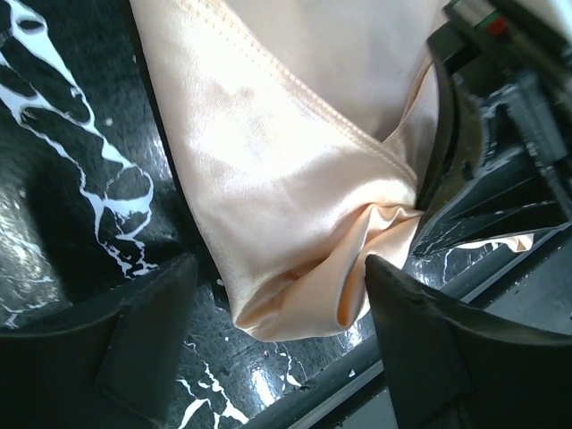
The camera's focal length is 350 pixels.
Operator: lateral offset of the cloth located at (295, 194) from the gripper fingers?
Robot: Right: 0.005 meters
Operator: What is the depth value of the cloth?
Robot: 0.162 meters
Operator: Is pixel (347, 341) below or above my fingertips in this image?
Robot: Below
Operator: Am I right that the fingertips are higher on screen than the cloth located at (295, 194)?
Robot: No
